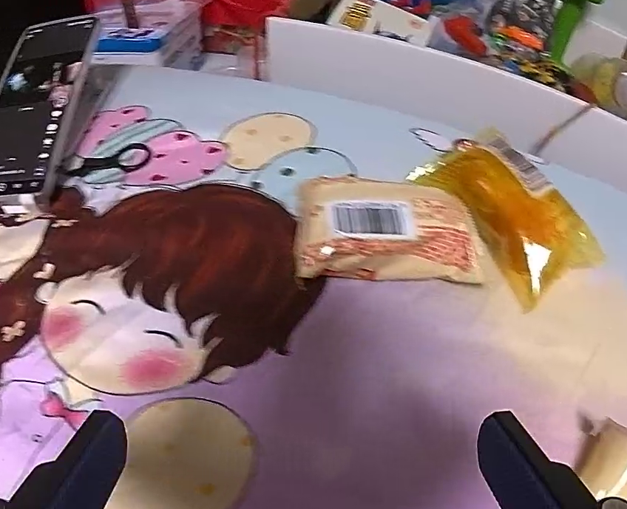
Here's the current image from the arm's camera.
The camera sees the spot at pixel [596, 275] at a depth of 0.25 m.
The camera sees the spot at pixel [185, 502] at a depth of 0.16 m.
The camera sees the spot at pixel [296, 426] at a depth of 0.18 m.
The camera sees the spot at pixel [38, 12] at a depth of 0.44 m.
